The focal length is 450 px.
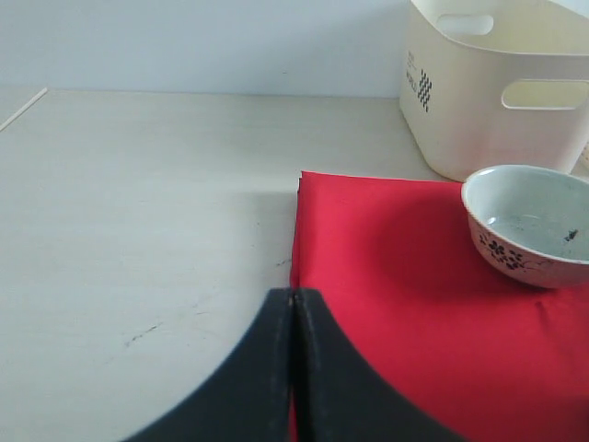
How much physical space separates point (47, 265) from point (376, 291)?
0.26 meters

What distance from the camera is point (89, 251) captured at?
38.0cm

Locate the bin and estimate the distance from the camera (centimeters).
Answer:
[497, 92], 40.7 centimeters

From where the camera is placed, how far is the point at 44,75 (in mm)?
638

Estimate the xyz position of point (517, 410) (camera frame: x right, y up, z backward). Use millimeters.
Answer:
(128, -119, -260)

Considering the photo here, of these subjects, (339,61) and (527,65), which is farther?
(339,61)

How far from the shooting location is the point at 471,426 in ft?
0.83

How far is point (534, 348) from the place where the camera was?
0.964 feet

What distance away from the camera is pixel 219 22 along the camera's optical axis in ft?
1.94

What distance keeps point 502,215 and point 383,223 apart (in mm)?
98

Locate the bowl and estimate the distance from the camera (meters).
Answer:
(529, 222), 0.376 meters

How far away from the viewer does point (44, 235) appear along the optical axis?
15.59 inches

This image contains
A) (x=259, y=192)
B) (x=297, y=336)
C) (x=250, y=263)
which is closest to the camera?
(x=297, y=336)

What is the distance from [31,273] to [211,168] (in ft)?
0.65

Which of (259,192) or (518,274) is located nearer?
(518,274)

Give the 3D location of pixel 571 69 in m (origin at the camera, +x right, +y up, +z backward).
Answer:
(0.239, 0.113, -0.394)

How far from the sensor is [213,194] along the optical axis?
0.45 m

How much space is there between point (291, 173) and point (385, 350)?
237 millimetres

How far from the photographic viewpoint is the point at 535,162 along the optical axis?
17.79 inches
